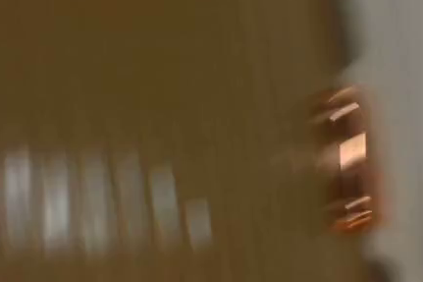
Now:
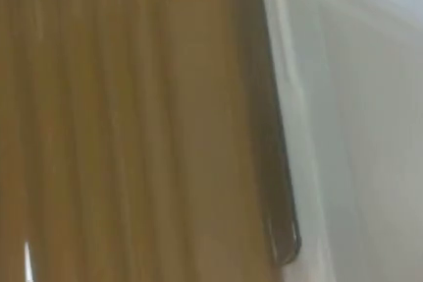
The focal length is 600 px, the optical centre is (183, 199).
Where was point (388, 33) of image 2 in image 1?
out of view
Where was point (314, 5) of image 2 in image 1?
out of view
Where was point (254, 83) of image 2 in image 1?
out of view
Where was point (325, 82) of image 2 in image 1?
out of view
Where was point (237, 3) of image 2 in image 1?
out of view
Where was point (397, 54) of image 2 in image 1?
out of view
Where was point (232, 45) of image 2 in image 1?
out of view
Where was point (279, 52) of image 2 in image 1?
out of view
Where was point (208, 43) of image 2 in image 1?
out of view
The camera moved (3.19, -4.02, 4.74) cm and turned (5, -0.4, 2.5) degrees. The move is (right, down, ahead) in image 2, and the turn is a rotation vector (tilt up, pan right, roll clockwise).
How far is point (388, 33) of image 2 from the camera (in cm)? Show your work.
In image 1: out of view, so can't triangulate
Depth by eye ≈ 21.5 cm
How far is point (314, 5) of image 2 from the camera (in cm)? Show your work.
In image 1: out of view, so can't triangulate
Depth by eye ≈ 15.5 cm
